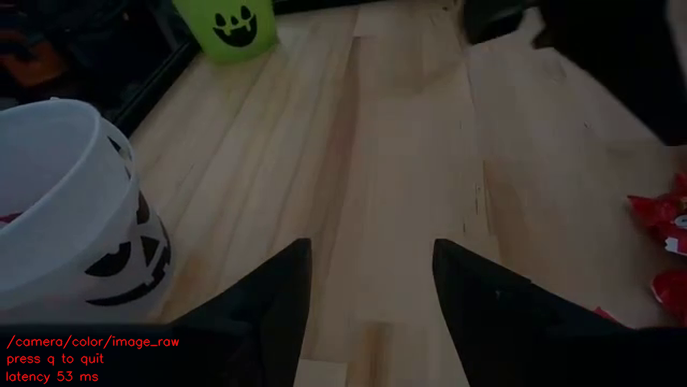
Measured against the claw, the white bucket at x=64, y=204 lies left.
